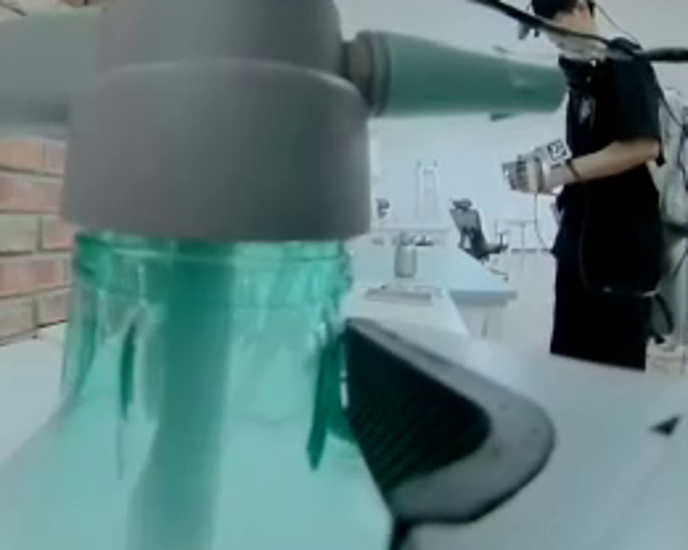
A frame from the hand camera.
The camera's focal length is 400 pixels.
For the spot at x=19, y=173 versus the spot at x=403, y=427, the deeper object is the spot at x=19, y=173.
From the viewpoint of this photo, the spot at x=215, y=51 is 0.058 m away.
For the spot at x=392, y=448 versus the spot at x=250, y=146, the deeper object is the spot at x=392, y=448.
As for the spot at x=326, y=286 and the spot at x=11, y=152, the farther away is the spot at x=11, y=152.
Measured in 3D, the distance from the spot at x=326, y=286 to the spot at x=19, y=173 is 0.529 m.
